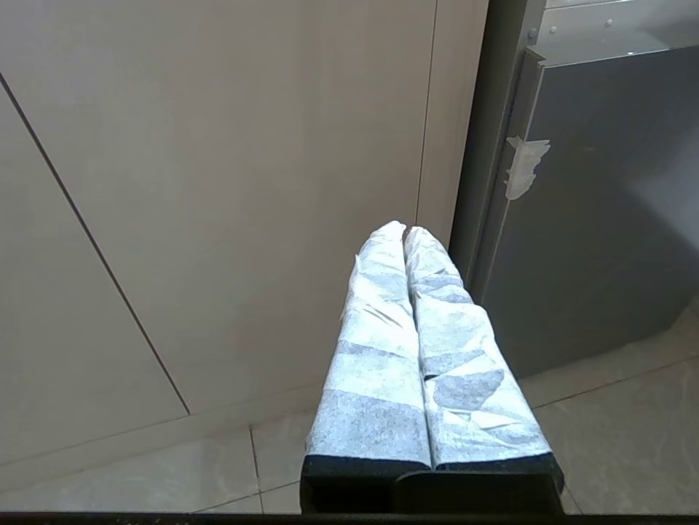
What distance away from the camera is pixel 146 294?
681 mm

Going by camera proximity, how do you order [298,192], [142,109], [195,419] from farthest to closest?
[195,419]
[298,192]
[142,109]

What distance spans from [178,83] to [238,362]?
52.1cm

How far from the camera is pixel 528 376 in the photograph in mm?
1126

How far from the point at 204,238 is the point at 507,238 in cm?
44.4

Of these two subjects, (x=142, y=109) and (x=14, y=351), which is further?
(x=14, y=351)

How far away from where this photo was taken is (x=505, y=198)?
675 mm

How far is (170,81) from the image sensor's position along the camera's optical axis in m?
0.49

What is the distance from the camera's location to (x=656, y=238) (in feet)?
2.80

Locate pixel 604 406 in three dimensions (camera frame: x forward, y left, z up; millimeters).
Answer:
(1089, -593, -335)

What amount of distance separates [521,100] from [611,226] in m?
0.32

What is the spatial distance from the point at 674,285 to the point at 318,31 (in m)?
0.95

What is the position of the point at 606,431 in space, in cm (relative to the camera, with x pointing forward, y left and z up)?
(104.6, -57.5, -37.7)

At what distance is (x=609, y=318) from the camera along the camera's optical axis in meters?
1.03

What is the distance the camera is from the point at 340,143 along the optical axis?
61.5 centimetres

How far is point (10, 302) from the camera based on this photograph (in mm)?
617

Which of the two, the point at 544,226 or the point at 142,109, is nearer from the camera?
the point at 142,109
